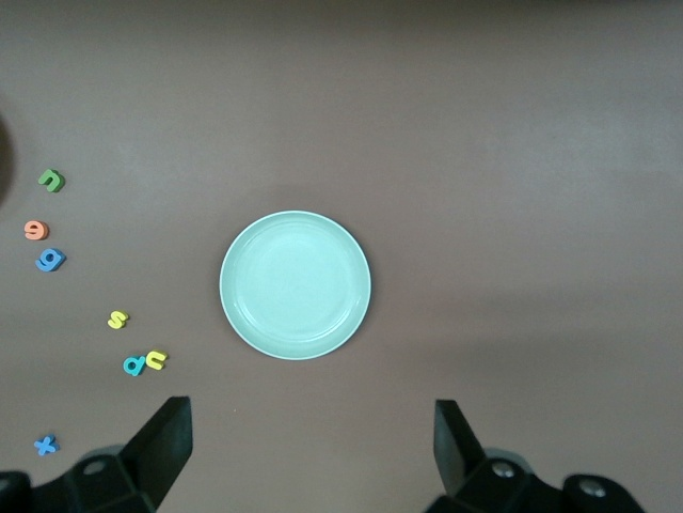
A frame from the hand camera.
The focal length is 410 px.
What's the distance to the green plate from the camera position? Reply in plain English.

Close to 0.564m.

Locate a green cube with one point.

I'd need a view that shows the green cube, and this one doesn't.

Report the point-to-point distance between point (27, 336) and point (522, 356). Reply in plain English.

roughly 0.697m

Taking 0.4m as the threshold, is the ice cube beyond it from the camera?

I can't see the ice cube here.

